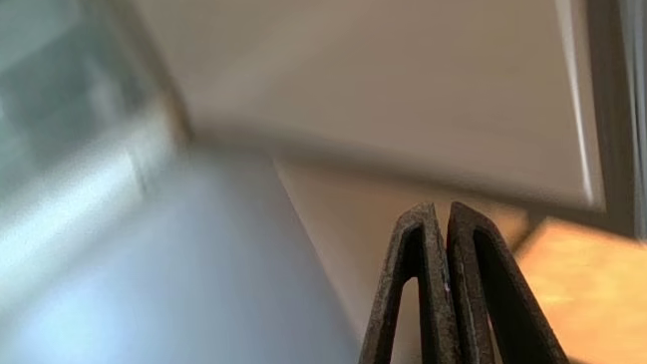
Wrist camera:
<question>i need the depth for the surface at (22,258)
Measure in cm.</question>
<answer>73.8 cm</answer>
<question>How far is the surface at (337,233) from where the picture was taken? Measure in cm.</question>
<answer>106.0 cm</answer>
<question>What's farther from the viewpoint: the surface at (643,87) or the surface at (433,14)?</question>
<answer>The surface at (433,14)</answer>
<question>Is the surface at (493,161) located more distant from the camera compared to the surface at (302,333)? Yes or no?</question>
<answer>No</answer>
